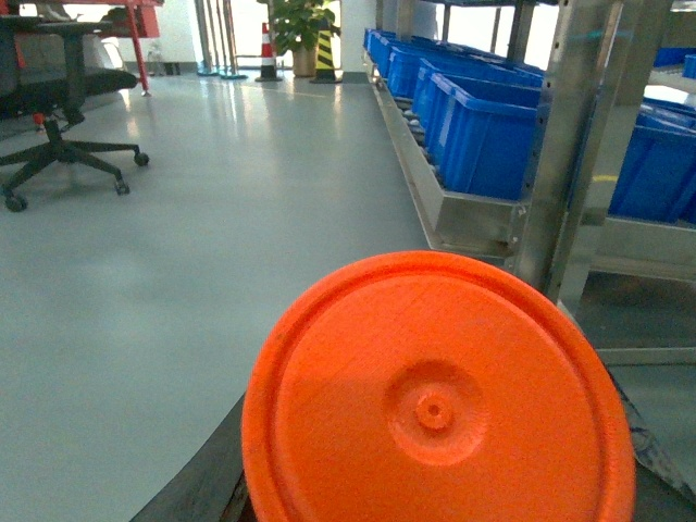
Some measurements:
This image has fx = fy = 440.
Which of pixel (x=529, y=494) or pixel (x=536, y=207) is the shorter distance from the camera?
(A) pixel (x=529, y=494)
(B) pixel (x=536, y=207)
A
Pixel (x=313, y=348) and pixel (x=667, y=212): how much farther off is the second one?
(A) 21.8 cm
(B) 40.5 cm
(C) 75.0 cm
C
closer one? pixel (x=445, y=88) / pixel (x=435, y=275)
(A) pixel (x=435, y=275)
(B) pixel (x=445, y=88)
A
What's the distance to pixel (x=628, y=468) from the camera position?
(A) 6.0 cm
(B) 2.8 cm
A
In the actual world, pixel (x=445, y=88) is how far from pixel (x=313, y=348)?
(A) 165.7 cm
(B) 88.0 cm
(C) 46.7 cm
B
